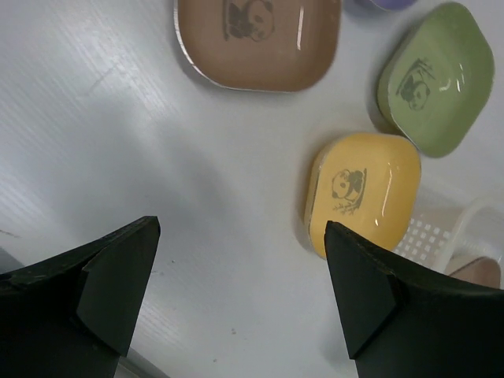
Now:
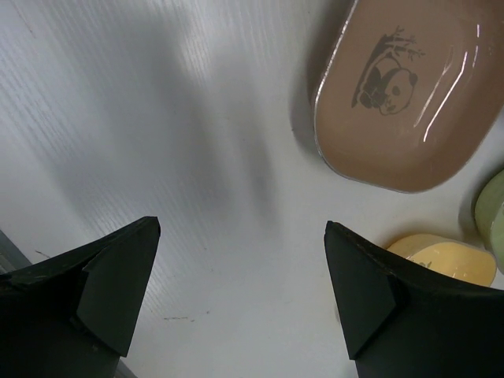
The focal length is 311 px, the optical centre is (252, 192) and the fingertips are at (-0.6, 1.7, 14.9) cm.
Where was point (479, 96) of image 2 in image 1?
[324, 3]
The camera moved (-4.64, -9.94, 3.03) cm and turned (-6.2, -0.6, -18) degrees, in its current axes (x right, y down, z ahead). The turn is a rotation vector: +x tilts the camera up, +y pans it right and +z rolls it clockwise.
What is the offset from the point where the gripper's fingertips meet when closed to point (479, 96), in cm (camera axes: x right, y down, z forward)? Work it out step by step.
In image 1: (324, 3)
Lens distortion: small
Corrected for the turn = (324, 3) rotated by (6.2, 0.6, 18) degrees = (397, -11)
Parallax in y = -11 - 96 = -107 px
Pixels from centre = -11 - 192 = -203 px
Depth = (focal length × move down - pixels from centre × move ahead) / parallax = (311 × (-9.94) - (-203) × 3.03) / (-107) = (-3091.34 - (-615.09)) / (-107) = -2476.25 / (-107) = 23.1 cm
Right of the camera ≈ 17.2 cm
Down from the camera ≈ -7.2 cm
From the fingertips = (right, down, depth) - fingertips = (17.2, -7.2, 23.1) - (-0.6, 1.7, 14.9) = (17.8, -8.9, 8.2) cm
Would closing now pinch that exact spot? no
